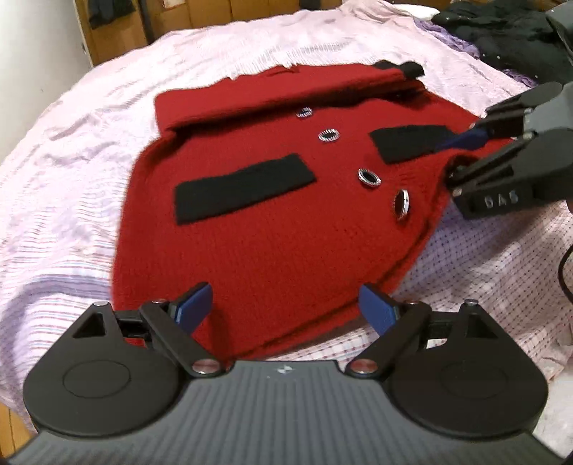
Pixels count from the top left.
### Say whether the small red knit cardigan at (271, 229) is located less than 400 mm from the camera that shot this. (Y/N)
Y

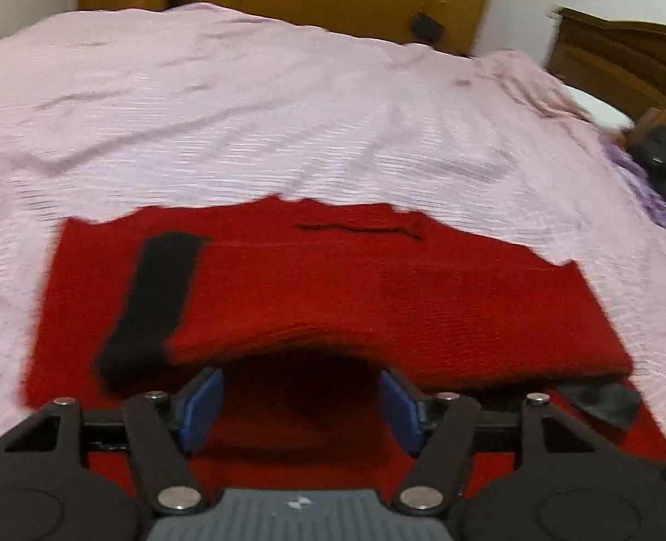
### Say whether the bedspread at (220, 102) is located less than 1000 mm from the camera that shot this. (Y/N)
Y

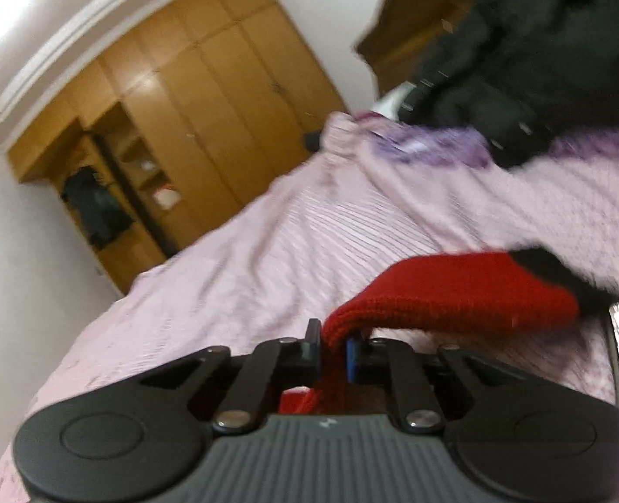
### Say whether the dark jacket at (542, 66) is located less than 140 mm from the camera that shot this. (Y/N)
N

